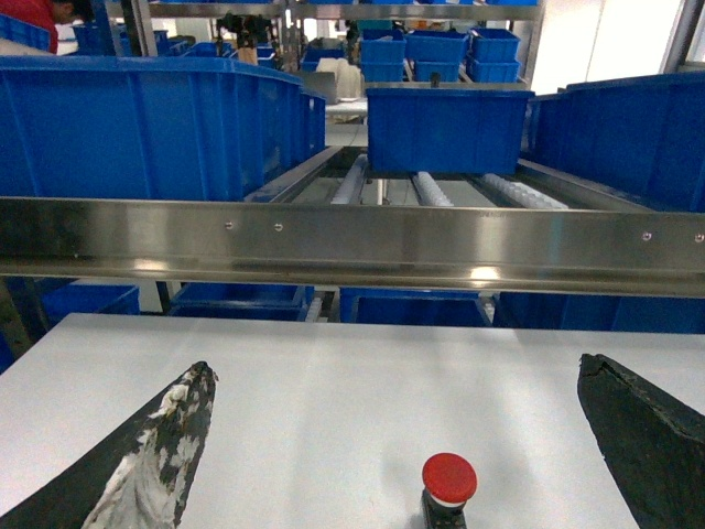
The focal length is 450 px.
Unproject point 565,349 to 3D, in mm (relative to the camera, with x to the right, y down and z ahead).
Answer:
(255, 95, 554)

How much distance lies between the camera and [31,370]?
506mm

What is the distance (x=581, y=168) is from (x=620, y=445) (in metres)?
0.851

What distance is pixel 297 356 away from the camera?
21.08 inches

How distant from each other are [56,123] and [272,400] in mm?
381

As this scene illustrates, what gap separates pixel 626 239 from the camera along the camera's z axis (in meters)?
0.494

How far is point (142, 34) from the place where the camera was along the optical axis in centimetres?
108.4

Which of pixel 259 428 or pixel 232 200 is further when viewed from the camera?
pixel 232 200

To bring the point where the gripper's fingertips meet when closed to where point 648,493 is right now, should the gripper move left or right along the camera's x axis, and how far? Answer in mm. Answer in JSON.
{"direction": "right", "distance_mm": 45}

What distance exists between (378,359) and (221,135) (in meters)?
0.310

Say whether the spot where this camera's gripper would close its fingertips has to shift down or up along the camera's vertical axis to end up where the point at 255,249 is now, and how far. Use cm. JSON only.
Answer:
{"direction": "up", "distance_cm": 5.1}

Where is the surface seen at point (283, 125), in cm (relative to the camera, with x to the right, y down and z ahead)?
(-13.5, -25.6, 75.8)

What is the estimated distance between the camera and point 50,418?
44.7 cm

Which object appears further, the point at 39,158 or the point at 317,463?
the point at 39,158

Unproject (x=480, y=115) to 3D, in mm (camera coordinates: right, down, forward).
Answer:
(243, -328, 909)

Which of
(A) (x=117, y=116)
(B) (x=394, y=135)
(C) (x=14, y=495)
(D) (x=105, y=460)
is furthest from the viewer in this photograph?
(B) (x=394, y=135)

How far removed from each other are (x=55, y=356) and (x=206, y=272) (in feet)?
0.689

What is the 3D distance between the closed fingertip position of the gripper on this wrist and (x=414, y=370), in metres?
0.429

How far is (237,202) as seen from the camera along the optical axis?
485mm

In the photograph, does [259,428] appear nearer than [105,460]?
No

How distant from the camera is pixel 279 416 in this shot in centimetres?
45.3

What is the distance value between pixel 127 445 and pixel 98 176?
52.4cm

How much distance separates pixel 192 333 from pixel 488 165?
696 mm

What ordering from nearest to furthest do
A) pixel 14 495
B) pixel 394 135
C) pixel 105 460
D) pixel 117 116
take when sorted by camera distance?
pixel 105 460 → pixel 14 495 → pixel 117 116 → pixel 394 135

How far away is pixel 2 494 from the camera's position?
37.4 cm

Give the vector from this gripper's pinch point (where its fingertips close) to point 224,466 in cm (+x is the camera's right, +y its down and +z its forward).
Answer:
(-13.4, 15.2, 29.8)

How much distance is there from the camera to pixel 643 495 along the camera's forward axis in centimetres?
8.4
